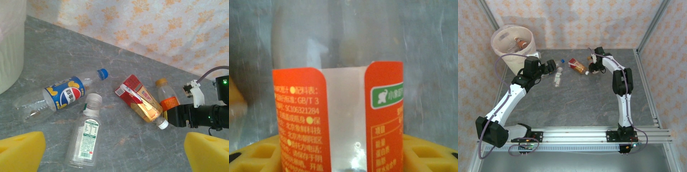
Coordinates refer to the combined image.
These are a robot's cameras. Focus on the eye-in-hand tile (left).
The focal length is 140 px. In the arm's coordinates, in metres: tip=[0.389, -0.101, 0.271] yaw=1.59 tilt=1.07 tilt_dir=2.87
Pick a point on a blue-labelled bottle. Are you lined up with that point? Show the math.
Blue-labelled bottle: pixel (64, 93)
Going straight down, the gripper lands at: (57, 160)
Offset right in the image ≈ -0.019 m (measured in the arm's xy plane; from this camera angle, the point appears right of the landing spot)
Offset up in the image ≈ 0.123 m
Image right, in the arm's axes = (cos(yaw), sin(yaw)) = (cos(1.59), sin(1.59)) = (-0.019, 1.000)
Image up, in the arm's axes = (-sin(yaw), cos(yaw)) = (-1.000, -0.019)
Move = offset right * image right + offset up * image up = -0.019 * (-0.019, 1.000) + 0.123 * (-1.000, -0.019) = (-0.123, -0.021) m
Target = tip + move = (0.389, -0.101) + (-0.123, -0.021) = (0.266, -0.122) m
Distance to move = sqrt((-0.123)^2 + (-0.021)^2) = 0.125 m
Lined up (within 0.02 m)? 0.125 >= 0.02, so no
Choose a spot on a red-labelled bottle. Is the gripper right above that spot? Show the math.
Red-labelled bottle: pixel (141, 104)
Going straight down, the gripper lands at: (57, 160)
Offset right in the image ≈ 0.187 m
Offset up in the image ≈ 0.140 m
Image right, in the arm's axes = (cos(yaw), sin(yaw)) = (cos(1.59), sin(1.59)) = (-0.019, 1.000)
Image up, in the arm's axes = (-sin(yaw), cos(yaw)) = (-1.000, -0.019)
Move = offset right * image right + offset up * image up = 0.187 * (-0.019, 1.000) + 0.140 * (-1.000, -0.019) = (-0.144, 0.184) m
Target = tip + move = (0.389, -0.101) + (-0.144, 0.184) = (0.245, 0.083) m
Distance to move = sqrt((-0.144)^2 + 0.184^2) = 0.234 m
Lined up (within 0.02 m)? 0.234 >= 0.02, so no
